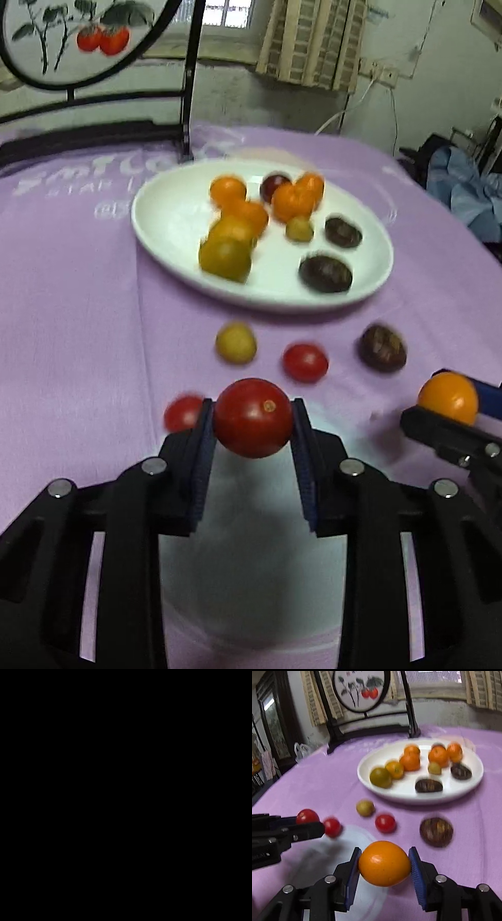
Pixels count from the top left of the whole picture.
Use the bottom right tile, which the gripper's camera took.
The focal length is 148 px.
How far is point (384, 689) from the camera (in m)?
0.33
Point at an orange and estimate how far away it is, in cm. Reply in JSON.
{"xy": [384, 863], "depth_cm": 9.7}
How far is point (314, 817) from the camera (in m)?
0.15
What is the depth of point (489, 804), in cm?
19.3
